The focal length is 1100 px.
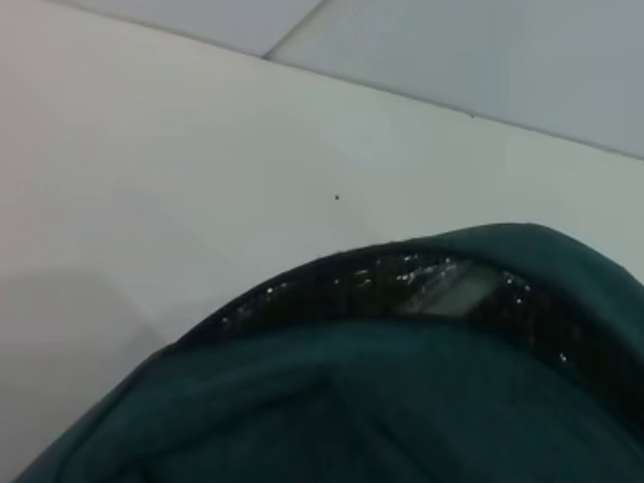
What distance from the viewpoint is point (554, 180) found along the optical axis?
0.620 meters

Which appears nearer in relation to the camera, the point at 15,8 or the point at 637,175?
the point at 15,8

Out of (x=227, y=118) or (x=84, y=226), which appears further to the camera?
(x=227, y=118)

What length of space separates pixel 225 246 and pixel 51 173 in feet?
0.238

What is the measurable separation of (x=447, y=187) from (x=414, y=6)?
0.326 feet

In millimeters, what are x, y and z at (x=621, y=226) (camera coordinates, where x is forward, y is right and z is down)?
(649, 178, -9)

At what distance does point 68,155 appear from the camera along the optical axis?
0.400 m

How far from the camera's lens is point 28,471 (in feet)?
1.062

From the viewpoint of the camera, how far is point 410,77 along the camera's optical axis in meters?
0.541

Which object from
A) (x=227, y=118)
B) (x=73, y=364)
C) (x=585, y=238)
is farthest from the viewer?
(x=585, y=238)

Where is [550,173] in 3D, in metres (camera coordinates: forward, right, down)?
(0.621, 0.130, -0.039)

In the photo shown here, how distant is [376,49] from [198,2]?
0.319 ft

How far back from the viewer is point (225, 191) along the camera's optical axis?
0.444 meters

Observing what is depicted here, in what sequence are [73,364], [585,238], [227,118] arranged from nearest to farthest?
[73,364]
[227,118]
[585,238]

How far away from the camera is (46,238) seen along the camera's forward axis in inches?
14.85

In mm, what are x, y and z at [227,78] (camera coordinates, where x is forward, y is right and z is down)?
(476, -40, -69)

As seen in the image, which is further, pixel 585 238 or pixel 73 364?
pixel 585 238

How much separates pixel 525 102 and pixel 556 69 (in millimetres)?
32

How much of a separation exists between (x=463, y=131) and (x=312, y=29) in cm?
12.6

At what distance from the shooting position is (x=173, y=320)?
396 millimetres

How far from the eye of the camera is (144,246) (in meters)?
0.404

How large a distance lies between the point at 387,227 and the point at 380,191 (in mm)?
19

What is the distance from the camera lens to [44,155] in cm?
39.3
